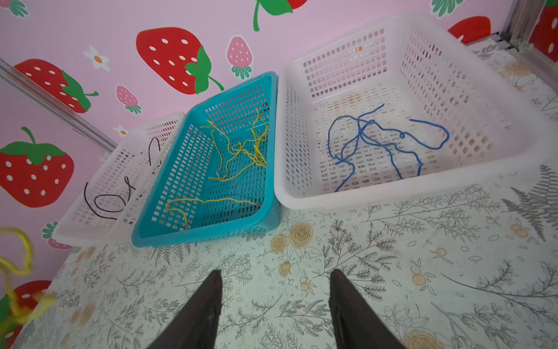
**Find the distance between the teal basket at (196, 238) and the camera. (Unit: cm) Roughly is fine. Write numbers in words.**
Twenty-seven centimetres.

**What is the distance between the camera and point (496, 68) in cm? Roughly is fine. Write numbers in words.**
Thirty-three centimetres.

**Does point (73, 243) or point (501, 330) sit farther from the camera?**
Point (73, 243).

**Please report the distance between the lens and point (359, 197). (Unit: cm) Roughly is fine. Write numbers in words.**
Twenty centimetres.

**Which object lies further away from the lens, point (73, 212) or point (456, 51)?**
Point (73, 212).

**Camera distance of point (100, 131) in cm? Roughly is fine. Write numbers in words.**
Seventy-four centimetres.

